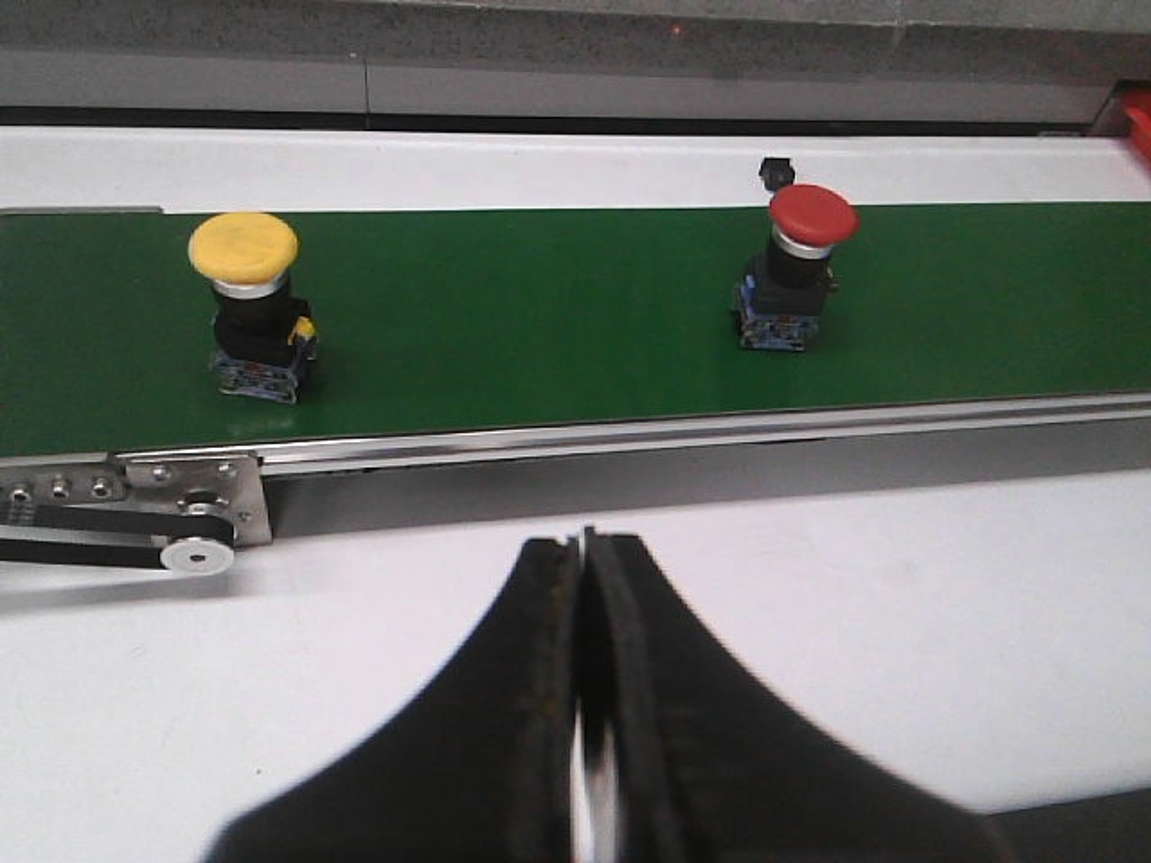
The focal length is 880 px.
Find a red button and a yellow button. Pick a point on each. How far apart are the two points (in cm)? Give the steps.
Red button: pixel (810, 214), depth: about 37.7 cm
Yellow button: pixel (238, 247), depth: about 32.5 cm
Offset across the image: about 22.5 cm
Depth offset = 37.7 - 32.5 = 5.2 cm
Total distance = sqrt(offset across the image^2 + depth offset^2) = sqrt(22.5^2 + 5.2^2) = 23.1 cm
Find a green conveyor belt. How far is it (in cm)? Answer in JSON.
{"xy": [517, 315], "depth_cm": 42.0}
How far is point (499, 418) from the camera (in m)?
0.38
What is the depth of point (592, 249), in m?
0.46
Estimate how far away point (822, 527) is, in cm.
44.4
